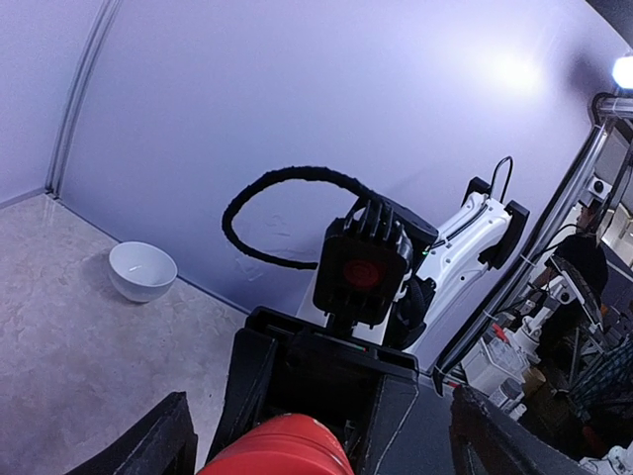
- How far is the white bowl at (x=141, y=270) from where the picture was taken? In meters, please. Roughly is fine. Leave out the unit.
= 0.55
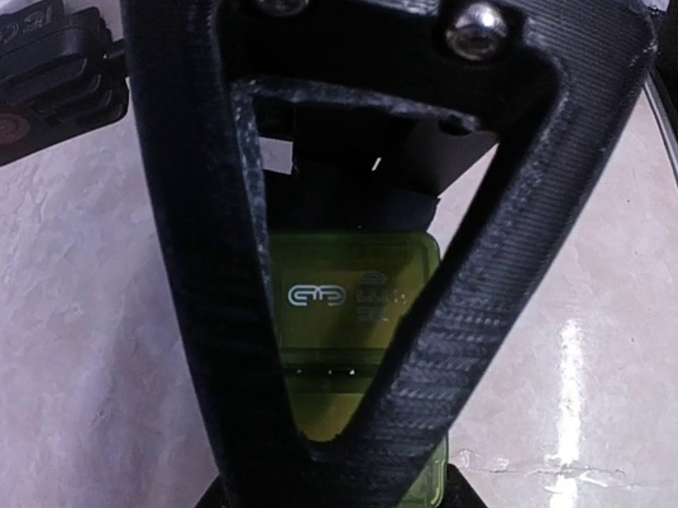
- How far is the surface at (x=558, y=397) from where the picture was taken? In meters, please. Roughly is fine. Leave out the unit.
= 0.18
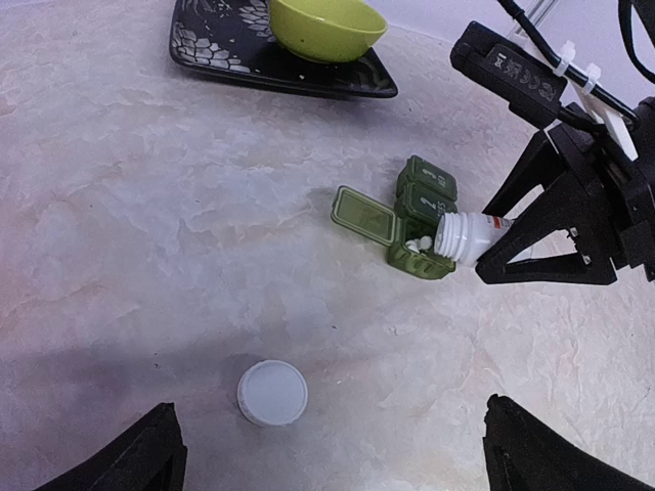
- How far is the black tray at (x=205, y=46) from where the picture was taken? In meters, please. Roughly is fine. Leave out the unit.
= 0.25
